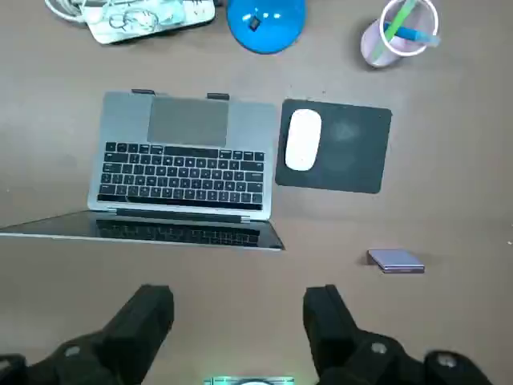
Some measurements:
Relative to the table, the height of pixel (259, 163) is 6 cm.
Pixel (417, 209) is 0 cm above the table.
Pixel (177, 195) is 8 cm above the table.
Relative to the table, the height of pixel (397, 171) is 0 cm.
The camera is 60 cm above the table.
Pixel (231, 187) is 8 cm above the table.
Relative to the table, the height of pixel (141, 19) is 8 cm.
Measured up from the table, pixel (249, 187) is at 8 cm.
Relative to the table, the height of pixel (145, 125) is 5 cm.
